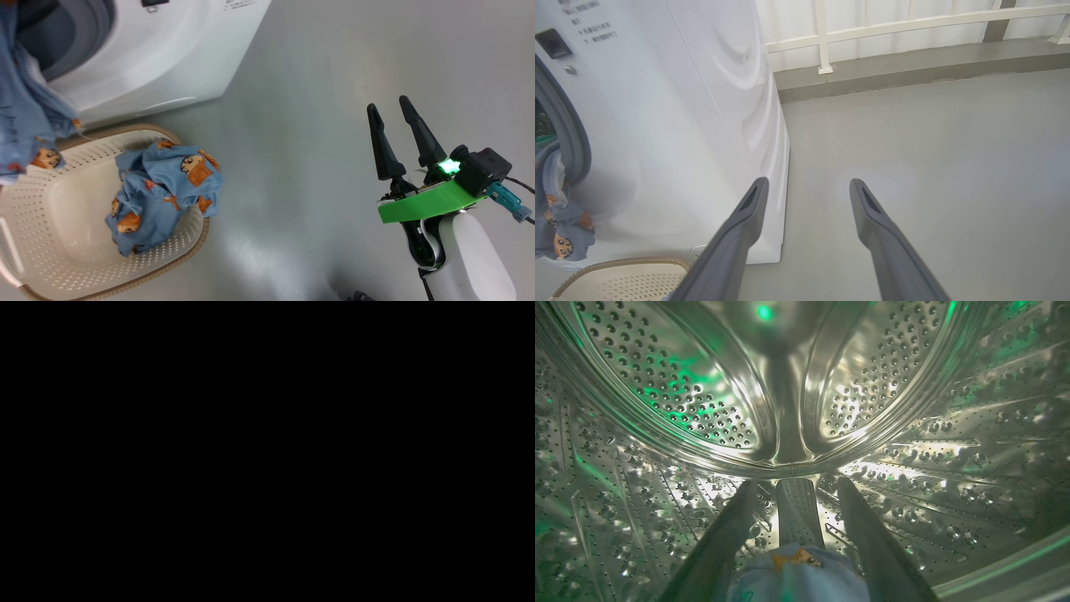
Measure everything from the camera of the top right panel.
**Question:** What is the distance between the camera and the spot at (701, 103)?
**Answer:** 20.7 cm

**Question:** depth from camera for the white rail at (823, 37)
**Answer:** 85.0 cm

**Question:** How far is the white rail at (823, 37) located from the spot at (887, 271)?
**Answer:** 94.2 cm

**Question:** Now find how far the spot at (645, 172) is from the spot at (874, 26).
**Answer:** 94.1 cm

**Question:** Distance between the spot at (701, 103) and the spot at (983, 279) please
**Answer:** 53.6 cm

